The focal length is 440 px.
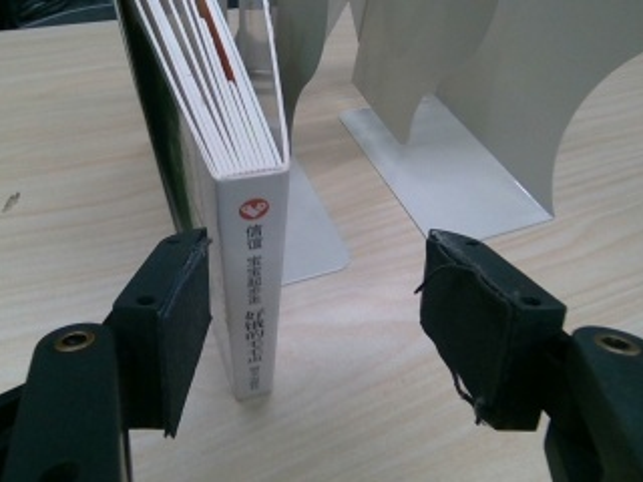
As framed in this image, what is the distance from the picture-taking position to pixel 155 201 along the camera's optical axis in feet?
0.804

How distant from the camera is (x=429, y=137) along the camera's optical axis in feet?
1.037

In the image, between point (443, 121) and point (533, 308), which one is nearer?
point (533, 308)

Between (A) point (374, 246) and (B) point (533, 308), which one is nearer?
(B) point (533, 308)

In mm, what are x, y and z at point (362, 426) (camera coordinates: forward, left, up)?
(180, -16, -76)

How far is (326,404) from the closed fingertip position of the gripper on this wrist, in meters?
0.094

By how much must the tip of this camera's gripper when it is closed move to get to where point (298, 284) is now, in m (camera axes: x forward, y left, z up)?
(0.109, 0.012, -0.015)

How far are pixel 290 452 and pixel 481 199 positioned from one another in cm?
19.1

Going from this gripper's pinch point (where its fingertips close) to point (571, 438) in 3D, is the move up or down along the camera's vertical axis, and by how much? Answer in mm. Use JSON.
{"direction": "down", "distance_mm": 25}

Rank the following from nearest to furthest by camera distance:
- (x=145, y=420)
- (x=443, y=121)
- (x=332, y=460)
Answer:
(x=145, y=420) → (x=332, y=460) → (x=443, y=121)

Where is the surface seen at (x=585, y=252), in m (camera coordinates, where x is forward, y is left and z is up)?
(0.265, -0.151, -0.006)

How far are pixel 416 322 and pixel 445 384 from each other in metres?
0.032

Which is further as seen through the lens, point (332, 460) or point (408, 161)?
point (408, 161)

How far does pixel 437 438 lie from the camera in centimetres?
18.2

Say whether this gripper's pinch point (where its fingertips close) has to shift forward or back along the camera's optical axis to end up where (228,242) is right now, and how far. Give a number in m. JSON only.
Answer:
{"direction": "back", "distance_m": 0.017}

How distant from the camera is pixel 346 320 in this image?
21.2 centimetres

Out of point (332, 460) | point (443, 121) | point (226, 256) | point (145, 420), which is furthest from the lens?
point (443, 121)

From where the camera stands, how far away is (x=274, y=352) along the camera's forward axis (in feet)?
0.497

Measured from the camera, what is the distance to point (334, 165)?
0.936ft

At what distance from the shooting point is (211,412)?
174mm

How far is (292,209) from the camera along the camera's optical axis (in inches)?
10.00

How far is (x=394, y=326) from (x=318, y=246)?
59mm

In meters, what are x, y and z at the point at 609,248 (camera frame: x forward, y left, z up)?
(0.269, -0.167, -0.004)

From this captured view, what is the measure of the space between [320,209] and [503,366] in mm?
186

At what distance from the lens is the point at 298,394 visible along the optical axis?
0.606ft

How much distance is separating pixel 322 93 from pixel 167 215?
0.167 meters
